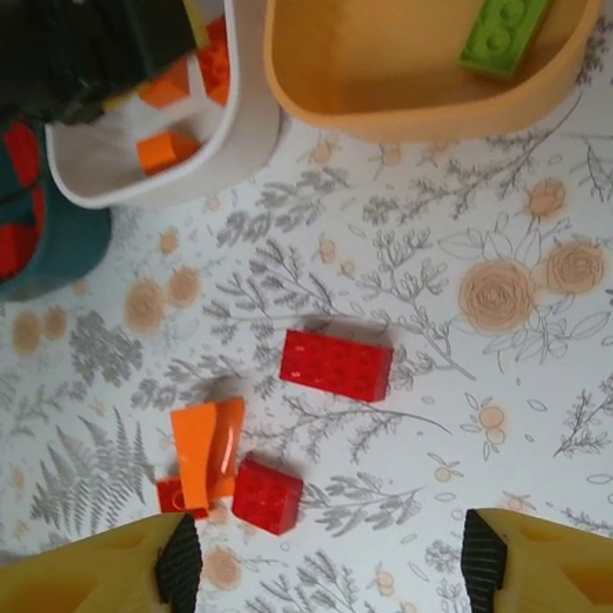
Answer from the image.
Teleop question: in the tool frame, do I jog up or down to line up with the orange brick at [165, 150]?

up

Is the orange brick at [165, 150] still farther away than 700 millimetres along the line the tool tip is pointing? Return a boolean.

false

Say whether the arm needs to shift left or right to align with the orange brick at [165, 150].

left

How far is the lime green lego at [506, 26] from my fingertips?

0.284 metres

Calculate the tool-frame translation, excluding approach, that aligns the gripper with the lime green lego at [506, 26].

right by 0.096 metres and up by 0.098 metres

